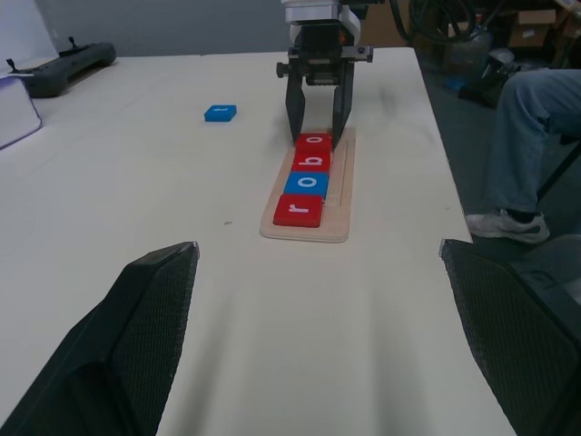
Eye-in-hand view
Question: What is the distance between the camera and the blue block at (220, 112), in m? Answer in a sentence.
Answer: The estimated depth of the blue block at (220, 112) from the camera is 0.425 m.

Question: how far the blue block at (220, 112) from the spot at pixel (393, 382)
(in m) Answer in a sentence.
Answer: distance from the blue block at (220, 112) to the spot at pixel (393, 382) is roughly 0.357 m

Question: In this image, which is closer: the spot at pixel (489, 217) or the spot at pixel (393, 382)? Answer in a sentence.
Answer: Of the spot at pixel (393, 382) and the spot at pixel (489, 217), the one nearer the lens is the spot at pixel (393, 382).

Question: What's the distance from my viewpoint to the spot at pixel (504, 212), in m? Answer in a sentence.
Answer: From the viewpoint of this photo, the spot at pixel (504, 212) is 1.108 m away.

